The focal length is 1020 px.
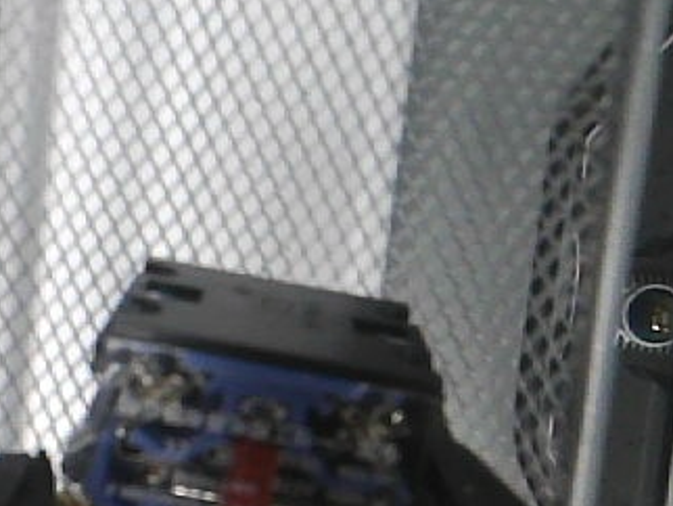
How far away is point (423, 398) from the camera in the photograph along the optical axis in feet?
0.34

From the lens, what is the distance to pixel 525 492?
0.24 metres

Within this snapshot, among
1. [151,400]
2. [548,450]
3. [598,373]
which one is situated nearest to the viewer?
[151,400]

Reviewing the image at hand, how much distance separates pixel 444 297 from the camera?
0.825ft

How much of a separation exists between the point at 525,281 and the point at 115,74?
111 millimetres

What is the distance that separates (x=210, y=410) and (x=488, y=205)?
0.16 meters

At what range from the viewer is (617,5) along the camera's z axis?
9.65 inches

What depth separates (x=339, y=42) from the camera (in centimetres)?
25.2

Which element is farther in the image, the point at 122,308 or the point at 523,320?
the point at 523,320

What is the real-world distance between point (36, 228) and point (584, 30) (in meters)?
0.14

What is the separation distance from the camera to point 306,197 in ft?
0.83

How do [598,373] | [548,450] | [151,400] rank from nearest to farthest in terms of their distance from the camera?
[151,400], [598,373], [548,450]

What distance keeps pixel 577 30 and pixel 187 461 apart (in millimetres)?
176

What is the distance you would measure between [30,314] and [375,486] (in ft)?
0.56

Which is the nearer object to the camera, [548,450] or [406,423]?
[406,423]

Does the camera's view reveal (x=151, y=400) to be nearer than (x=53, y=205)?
Yes

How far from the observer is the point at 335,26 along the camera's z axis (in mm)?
252

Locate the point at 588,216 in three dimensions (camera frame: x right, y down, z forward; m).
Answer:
(0.056, -0.008, 0.238)

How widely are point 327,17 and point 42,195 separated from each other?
8.3 centimetres

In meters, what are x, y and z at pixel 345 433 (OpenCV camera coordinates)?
(0.001, 0.018, 0.104)

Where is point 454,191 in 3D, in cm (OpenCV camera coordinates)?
(2.8, -1.5, 25.1)

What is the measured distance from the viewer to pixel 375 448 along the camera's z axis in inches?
4.10

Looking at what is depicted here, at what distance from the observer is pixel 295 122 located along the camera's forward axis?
0.25m
